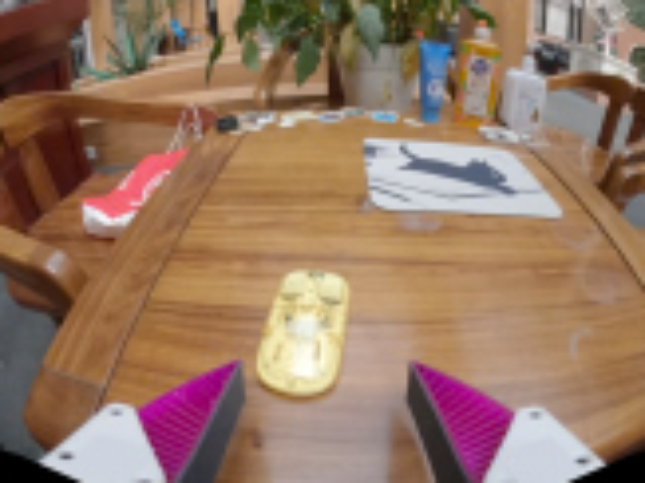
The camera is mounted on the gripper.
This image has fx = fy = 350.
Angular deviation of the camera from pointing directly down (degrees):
52°
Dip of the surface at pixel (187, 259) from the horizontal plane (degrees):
0°
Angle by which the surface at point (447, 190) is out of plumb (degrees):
88°
